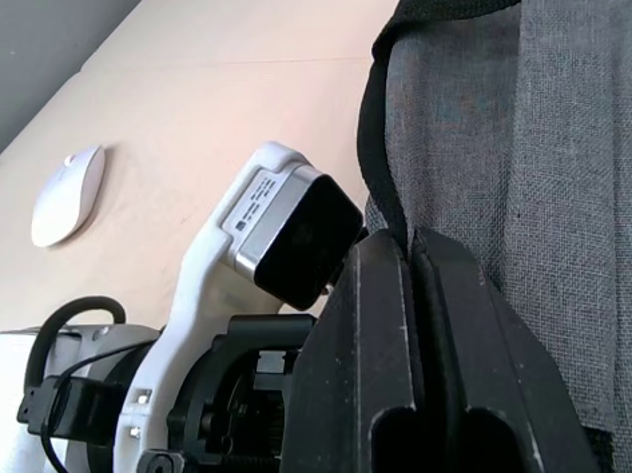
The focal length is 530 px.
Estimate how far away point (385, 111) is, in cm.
12.6
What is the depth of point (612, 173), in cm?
10.7
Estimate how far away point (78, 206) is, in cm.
43.5
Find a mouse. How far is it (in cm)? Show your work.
Position in the image: (68, 194)
Endpoints: (37, 244), (101, 148)
Size in the image = sqrt((101 - 37)^2 + (244 - 148)^2) = 115 px
Actual size ≈ 10.2 cm
Depth = focal length * actual size / size in the image = 530 * 10.2 / 115 = 47.0 cm
